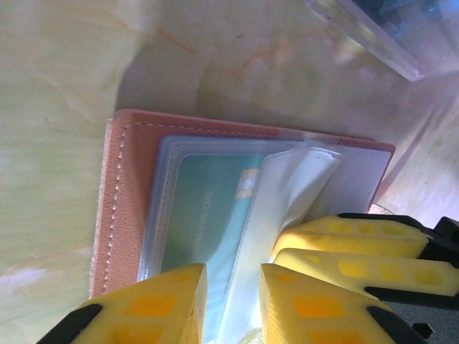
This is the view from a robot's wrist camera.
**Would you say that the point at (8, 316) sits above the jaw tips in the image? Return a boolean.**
False

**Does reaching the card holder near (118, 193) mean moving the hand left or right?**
Left

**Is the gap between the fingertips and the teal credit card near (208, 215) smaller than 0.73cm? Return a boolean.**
False

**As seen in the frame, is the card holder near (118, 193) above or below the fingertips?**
Above

